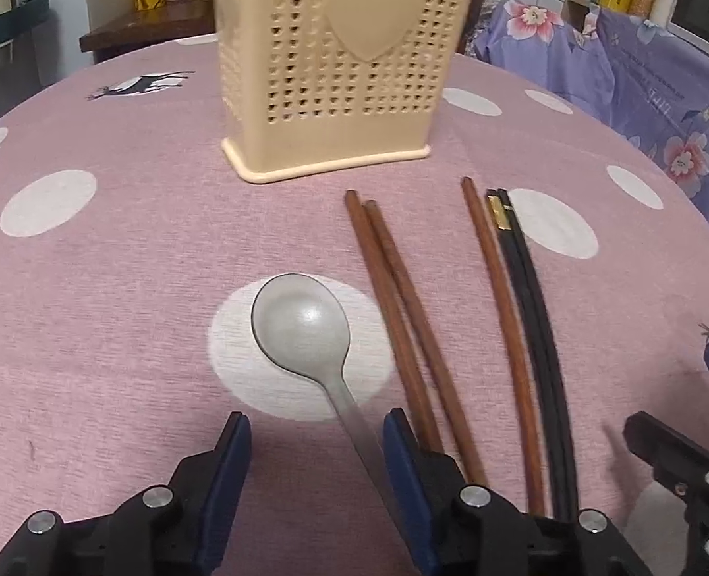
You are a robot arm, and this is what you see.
1. need distance the grey spoon at column 302, row 331 to the surface at column 350, row 232
[1] 7.1 cm
[2] 4.3 cm
[3] 2.6 cm
[4] 11.7 cm
1
2. Judging from the image, how far is the cream perforated utensil holder at column 343, row 41 from the surface at column 550, row 223?
[1] 16.4 cm
[2] 3.8 cm
[3] 10.1 cm
[4] 6.2 cm
1
3. Distance from camera: which is greater, the grey spoon at column 302, row 331 or the surface at column 187, row 553?
[1] the grey spoon at column 302, row 331
[2] the surface at column 187, row 553
1
4. For the pink dotted tablecloth at column 86, row 285 and the cream perforated utensil holder at column 343, row 41, whose distance to the camera is larger?
[1] the cream perforated utensil holder
[2] the pink dotted tablecloth
1
5. How far away from the viewer does the surface at column 350, row 232 sit?
[1] 38.1 cm
[2] 10.3 cm
[3] 73.4 cm
[4] 19.8 cm
4
6. which of the surface at column 362, row 465 and the surface at column 213, row 191 does the camera see from farther away
[1] the surface at column 213, row 191
[2] the surface at column 362, row 465
1
